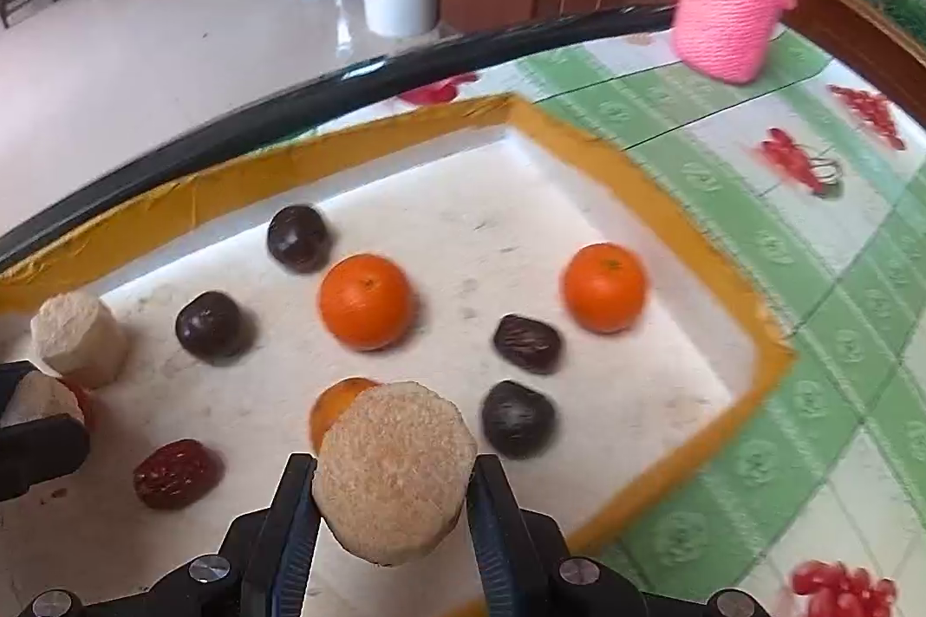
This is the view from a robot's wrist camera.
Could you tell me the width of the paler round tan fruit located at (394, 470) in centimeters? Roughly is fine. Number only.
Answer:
3
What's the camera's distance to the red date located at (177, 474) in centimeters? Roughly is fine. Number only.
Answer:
16
